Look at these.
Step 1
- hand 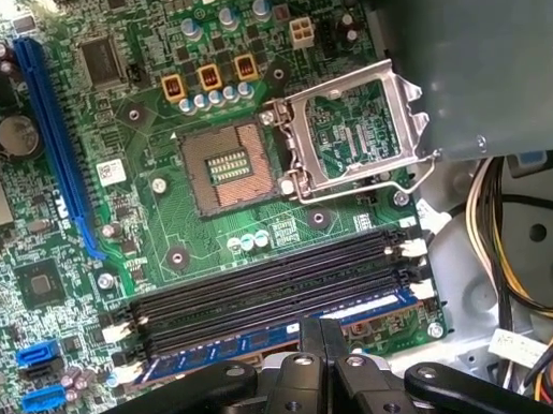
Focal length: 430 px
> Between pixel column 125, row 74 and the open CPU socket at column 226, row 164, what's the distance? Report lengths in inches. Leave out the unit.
3
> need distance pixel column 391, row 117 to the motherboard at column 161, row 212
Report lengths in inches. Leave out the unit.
5
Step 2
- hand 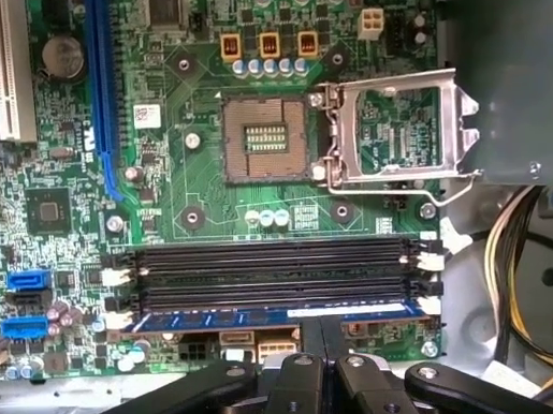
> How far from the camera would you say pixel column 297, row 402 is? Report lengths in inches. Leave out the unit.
4
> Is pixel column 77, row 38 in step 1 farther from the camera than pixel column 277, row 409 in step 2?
yep
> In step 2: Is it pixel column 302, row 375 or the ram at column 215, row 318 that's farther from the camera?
ram at column 215, row 318
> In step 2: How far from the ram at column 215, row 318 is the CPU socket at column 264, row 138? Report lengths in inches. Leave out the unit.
4
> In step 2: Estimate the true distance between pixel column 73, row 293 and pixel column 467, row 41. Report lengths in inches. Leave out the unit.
9
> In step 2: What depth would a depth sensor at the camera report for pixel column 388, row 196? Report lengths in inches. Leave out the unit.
8
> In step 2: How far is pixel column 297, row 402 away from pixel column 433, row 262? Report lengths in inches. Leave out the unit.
5
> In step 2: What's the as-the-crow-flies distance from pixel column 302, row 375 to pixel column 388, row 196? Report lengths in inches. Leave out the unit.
5
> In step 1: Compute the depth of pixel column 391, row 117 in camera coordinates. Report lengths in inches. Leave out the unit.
8
